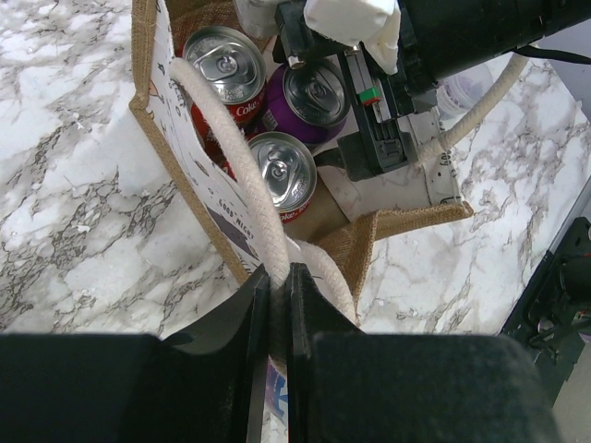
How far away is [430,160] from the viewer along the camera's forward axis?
242 millimetres

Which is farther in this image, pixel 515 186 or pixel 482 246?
pixel 515 186

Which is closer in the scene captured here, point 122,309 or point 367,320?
point 122,309

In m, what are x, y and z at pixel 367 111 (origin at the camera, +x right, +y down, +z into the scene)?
(0.030, -0.051, 0.161)

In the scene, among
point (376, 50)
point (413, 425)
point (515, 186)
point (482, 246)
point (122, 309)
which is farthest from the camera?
point (515, 186)

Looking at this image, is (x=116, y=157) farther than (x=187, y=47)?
Yes

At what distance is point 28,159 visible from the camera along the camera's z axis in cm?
28.2

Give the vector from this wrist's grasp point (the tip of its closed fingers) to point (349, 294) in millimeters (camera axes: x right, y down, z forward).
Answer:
(31, 14, 21)

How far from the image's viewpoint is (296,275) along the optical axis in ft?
0.41

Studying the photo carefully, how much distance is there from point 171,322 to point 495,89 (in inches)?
11.50

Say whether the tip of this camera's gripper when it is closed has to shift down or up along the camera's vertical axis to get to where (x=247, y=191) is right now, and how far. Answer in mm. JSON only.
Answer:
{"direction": "up", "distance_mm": 31}

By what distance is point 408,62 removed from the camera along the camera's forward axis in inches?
6.44

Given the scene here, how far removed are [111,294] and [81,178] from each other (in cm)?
9.8

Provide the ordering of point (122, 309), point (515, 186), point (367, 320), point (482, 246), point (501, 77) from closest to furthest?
1. point (501, 77)
2. point (122, 309)
3. point (367, 320)
4. point (482, 246)
5. point (515, 186)

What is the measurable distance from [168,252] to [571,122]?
62.2cm

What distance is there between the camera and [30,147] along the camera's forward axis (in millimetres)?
283

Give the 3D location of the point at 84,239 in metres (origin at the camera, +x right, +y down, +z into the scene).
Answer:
(-0.172, 0.011, 0.289)

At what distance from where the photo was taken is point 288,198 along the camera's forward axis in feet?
0.78

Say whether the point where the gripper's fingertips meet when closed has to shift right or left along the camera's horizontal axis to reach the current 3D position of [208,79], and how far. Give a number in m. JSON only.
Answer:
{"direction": "left", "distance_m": 0.050}

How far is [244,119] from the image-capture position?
247mm

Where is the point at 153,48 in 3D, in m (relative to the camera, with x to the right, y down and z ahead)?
(-0.082, -0.101, 0.203)

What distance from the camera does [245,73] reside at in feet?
0.77

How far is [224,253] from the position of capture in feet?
1.06

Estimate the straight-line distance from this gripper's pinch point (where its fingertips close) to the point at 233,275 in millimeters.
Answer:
190

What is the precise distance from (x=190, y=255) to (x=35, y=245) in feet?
0.38

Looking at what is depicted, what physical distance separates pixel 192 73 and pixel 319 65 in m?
0.13

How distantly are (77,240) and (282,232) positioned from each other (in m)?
0.23
